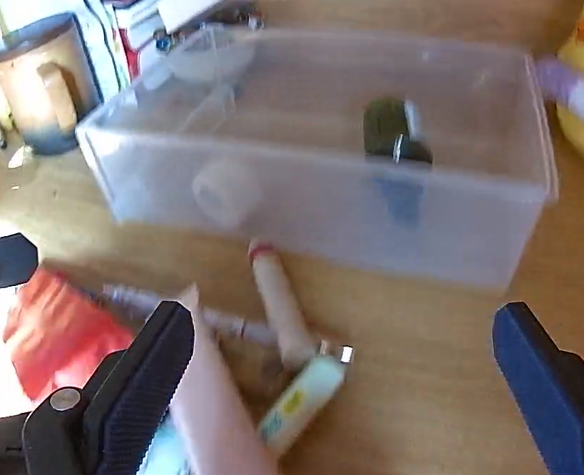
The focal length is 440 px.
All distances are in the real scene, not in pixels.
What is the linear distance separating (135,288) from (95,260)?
0.044 metres

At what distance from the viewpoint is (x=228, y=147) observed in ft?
0.674

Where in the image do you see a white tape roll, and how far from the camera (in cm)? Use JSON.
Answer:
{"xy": [224, 185], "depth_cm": 22.9}

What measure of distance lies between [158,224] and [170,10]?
0.719ft

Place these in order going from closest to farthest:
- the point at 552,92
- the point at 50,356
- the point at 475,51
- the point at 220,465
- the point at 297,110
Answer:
the point at 220,465 < the point at 50,356 < the point at 552,92 < the point at 475,51 < the point at 297,110

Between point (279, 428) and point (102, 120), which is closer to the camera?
point (279, 428)

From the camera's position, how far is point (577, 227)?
23.6 cm

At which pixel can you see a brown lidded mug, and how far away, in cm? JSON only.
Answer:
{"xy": [39, 85], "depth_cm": 31.2}

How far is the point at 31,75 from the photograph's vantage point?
0.304 meters

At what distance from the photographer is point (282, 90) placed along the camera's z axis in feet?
1.162

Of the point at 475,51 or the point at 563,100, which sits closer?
the point at 563,100

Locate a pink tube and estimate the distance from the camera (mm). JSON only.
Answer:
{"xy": [235, 449], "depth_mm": 153}

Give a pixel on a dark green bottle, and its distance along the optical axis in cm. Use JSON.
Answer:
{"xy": [392, 130], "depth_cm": 25.2}

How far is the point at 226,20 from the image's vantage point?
1.255 feet

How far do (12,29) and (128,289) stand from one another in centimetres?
32.3

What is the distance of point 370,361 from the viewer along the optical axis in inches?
7.92

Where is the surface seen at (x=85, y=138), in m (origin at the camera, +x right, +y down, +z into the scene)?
(-0.124, -0.056, 0.237)

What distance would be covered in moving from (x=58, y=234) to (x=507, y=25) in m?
0.415

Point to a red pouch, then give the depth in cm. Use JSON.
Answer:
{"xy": [64, 342], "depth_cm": 17.3}

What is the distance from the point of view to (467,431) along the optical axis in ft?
0.551

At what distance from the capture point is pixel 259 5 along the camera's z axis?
408 millimetres

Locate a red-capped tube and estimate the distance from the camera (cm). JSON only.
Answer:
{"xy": [282, 292], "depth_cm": 21.2}

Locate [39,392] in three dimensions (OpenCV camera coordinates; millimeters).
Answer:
(-106, 66, 154)
